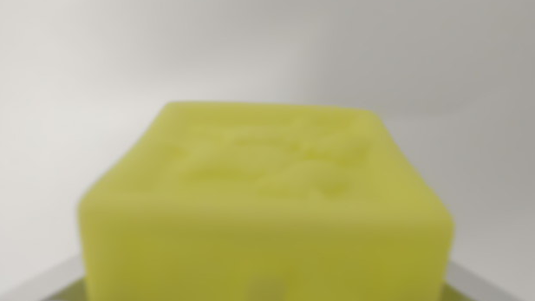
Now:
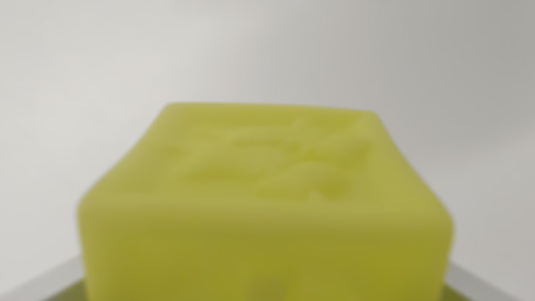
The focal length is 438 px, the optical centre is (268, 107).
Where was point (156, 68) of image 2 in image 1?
[68, 137]
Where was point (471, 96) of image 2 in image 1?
out of view
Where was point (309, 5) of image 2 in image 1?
[335, 29]
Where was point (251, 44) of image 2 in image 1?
[234, 96]
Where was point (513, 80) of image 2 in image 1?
out of view
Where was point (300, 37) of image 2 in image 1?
[319, 84]
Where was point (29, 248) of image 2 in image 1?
out of view
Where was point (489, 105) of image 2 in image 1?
out of view
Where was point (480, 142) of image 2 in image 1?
out of view
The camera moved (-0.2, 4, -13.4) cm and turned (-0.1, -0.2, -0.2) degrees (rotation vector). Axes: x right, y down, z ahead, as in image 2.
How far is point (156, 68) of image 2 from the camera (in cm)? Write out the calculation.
Match in image 1: (68, 137)
Lens distortion: small
With the camera's turn undone = (68, 137) rotated by (0.1, 0.2, 0.2) degrees = (70, 135)
Shift in x = 70 - 156 = -86 px
Pixels from centre = 70 - 268 = -198 px
Depth = (focal length * move right - pixels from centre * move ahead) / shift = (438 * (-0.2) - (-198) * (-13.4)) / (-86) = (-87.6 - 2653.2) / (-86) = -2740.8 / (-86) = 31.9 cm
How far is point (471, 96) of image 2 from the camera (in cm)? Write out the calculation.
Match in image 1: out of view, so can't triangulate
Depth ≈ 32.1 cm
